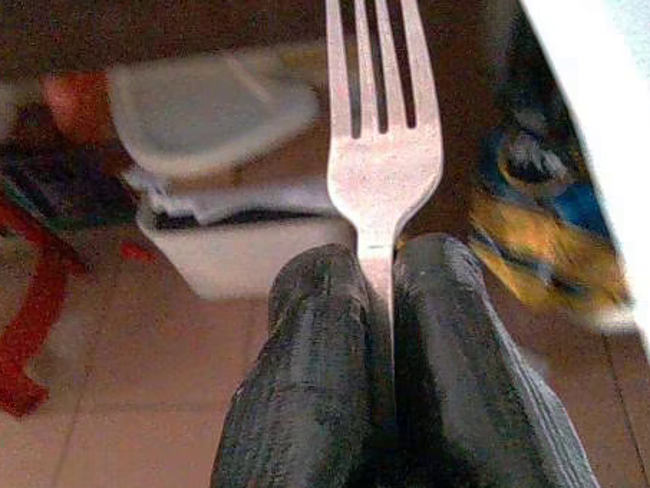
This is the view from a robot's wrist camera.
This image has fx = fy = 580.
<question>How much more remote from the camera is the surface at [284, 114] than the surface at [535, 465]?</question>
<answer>About 78.9cm</answer>
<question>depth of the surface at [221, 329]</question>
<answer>About 100.8cm</answer>
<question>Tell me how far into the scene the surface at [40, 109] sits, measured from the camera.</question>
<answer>About 101.2cm</answer>
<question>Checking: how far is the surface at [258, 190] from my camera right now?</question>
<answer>About 82.9cm</answer>
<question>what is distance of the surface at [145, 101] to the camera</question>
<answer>About 92.3cm</answer>
